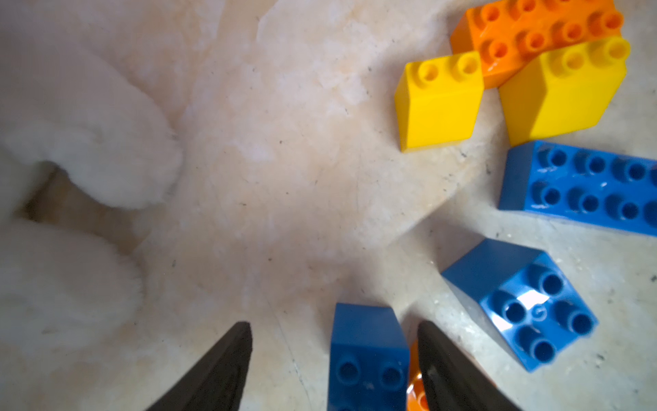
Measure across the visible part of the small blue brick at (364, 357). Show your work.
Actual span ≈ 2.9 cm
Endpoints: (330, 356), (409, 360)
Apparent span = √((409 − 330)² + (360 − 356)²) = 79 px
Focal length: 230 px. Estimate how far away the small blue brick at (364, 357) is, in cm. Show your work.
Depth = focal length × actual span ÷ apparent span = 230 × 2.9 ÷ 79 = 8.4 cm
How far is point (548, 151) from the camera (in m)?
0.10
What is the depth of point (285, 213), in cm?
13.3
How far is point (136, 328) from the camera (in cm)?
13.9
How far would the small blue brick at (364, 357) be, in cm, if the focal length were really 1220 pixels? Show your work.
Depth = focal length × actual span ÷ apparent span = 1220 × 2.9 ÷ 79 = 44.8 cm
